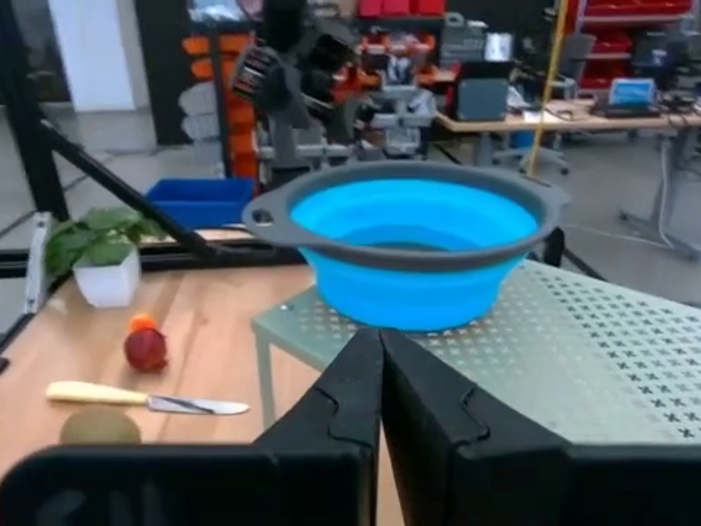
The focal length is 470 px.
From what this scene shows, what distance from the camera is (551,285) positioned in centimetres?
39.9

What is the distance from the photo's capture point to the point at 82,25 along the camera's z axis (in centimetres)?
466.5

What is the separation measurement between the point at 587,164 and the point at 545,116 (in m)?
2.34

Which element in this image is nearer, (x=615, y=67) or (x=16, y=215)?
(x=16, y=215)

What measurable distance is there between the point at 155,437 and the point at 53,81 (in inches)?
228.09

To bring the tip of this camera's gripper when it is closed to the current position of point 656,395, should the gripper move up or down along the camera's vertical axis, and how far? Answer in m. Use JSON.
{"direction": "down", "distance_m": 0.059}

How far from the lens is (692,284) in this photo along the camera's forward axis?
8.082 feet

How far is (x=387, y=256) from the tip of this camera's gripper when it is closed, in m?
0.16

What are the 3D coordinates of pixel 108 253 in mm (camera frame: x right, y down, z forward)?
(-310, -12, 591)

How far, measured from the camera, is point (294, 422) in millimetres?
63

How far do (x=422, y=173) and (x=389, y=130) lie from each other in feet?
6.28

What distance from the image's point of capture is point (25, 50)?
23.45 inches

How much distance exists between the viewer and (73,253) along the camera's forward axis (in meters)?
0.58

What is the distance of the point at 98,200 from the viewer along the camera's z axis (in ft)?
10.72

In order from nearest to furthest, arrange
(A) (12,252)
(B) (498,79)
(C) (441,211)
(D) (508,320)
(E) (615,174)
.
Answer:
(D) (508,320)
(C) (441,211)
(A) (12,252)
(B) (498,79)
(E) (615,174)

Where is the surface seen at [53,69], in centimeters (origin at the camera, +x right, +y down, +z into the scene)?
(-315.4, -205.3, 484.2)

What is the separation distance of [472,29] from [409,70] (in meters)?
2.42

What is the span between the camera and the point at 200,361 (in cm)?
54.5

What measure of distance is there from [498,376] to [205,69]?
2.66m

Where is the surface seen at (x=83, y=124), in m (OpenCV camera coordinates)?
(-2.859, -1.479, 4.918)

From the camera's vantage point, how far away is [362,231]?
0.43 meters

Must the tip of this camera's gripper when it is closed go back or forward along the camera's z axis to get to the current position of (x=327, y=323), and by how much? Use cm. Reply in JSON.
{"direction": "forward", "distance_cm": 24.0}

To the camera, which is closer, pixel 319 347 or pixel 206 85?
pixel 319 347

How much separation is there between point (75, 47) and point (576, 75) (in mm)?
4782

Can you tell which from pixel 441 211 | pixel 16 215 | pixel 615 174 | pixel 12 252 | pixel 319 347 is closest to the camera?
pixel 319 347

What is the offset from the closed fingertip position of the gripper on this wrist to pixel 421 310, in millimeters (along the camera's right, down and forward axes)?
(40, 12, 202)
